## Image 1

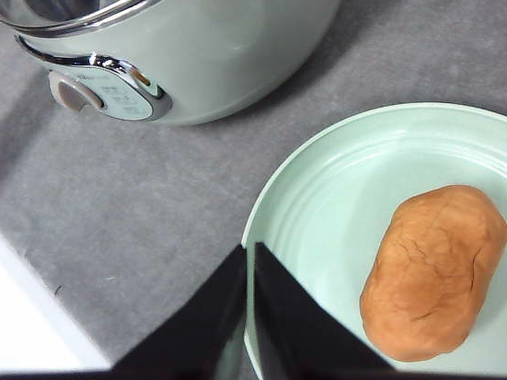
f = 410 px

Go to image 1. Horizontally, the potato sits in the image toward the right.
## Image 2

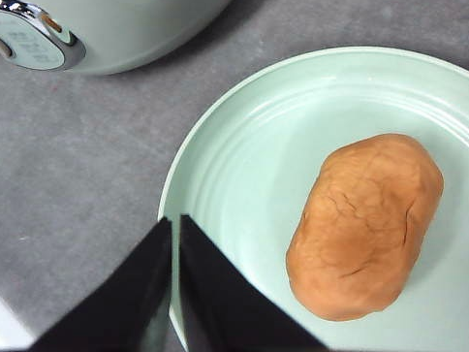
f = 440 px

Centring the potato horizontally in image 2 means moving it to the left.
